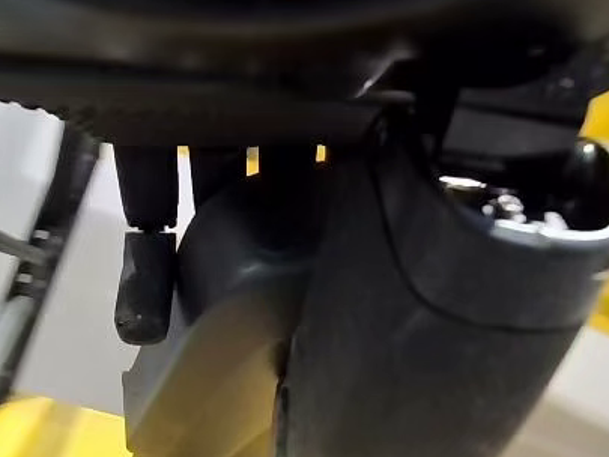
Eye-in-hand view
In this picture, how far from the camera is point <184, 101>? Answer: Roughly 0.062 m from the viewpoint.
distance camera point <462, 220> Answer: Somewhere near 0.058 m.
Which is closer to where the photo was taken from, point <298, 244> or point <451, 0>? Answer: Point <451, 0> is nearer the lens.
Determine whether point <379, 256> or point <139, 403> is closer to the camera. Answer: Point <379, 256> is closer to the camera.
